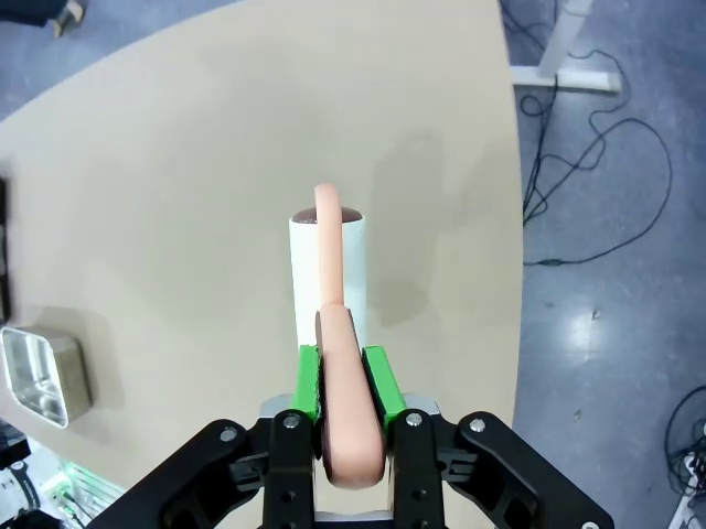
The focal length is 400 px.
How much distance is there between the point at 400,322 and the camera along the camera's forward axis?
0.320m

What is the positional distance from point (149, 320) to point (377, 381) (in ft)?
1.164

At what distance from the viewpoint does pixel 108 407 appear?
0.436 m

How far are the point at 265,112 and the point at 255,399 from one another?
0.269 metres

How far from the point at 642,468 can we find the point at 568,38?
4.292ft

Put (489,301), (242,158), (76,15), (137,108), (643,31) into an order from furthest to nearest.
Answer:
1. (76,15)
2. (643,31)
3. (137,108)
4. (242,158)
5. (489,301)

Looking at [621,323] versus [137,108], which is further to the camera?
[621,323]

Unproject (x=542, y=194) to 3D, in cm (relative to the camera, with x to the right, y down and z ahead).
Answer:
(51.3, -21.0, 100.6)

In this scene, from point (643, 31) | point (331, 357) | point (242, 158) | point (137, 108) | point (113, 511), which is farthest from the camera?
point (643, 31)

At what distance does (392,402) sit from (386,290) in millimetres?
206

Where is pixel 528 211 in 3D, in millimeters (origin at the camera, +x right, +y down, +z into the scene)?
(477, -165, 1024)

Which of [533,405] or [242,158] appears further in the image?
[533,405]

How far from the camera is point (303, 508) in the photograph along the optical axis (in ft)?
0.248

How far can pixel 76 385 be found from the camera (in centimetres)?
41.5

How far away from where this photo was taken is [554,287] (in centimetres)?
102.2

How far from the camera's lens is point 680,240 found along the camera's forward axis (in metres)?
0.895

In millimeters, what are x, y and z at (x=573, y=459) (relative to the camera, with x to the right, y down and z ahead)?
(691, 598, 1042)

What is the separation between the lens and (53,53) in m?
1.566

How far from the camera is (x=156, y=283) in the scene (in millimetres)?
387

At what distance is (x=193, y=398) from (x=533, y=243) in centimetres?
94.7

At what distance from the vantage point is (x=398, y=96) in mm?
300

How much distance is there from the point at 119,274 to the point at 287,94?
0.899ft

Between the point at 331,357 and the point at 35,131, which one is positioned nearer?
the point at 331,357
